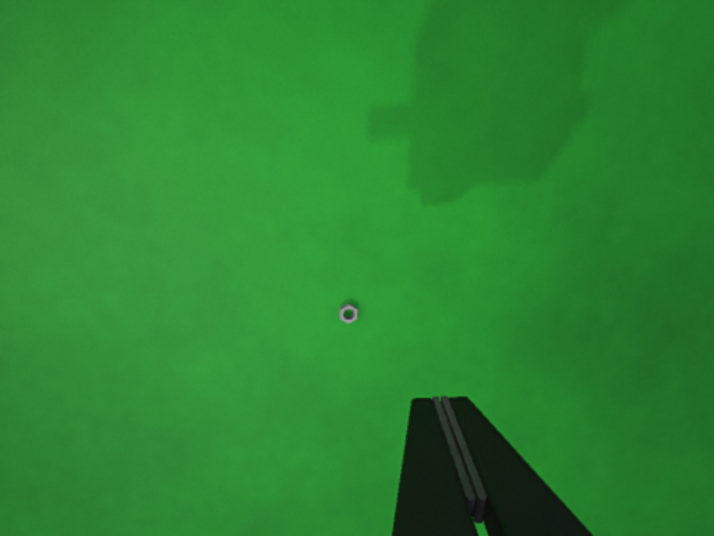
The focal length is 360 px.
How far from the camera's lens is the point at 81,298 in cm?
18.4

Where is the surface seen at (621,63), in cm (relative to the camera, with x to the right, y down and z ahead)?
(15.2, -11.7, 20.5)

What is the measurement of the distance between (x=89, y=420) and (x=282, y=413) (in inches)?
4.10

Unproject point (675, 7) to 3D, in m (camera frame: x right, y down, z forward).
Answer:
(0.182, -0.148, 0.203)

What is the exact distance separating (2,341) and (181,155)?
132 millimetres

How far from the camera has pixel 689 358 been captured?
10.23 inches

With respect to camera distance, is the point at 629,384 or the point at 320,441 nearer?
the point at 320,441

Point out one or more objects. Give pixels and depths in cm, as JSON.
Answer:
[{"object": "nut", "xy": [347, 318], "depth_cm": 20.6}]

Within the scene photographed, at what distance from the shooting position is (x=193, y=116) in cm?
17.5

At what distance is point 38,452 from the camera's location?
0.644 ft

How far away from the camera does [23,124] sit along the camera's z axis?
0.164m

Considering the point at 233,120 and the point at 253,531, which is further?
the point at 253,531

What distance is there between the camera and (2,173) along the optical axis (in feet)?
0.547

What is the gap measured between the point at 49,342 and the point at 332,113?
18.9cm

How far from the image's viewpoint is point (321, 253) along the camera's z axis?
0.654ft

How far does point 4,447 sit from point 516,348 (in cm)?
30.1

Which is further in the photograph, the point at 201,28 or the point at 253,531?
the point at 253,531

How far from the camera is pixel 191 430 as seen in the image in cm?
20.8
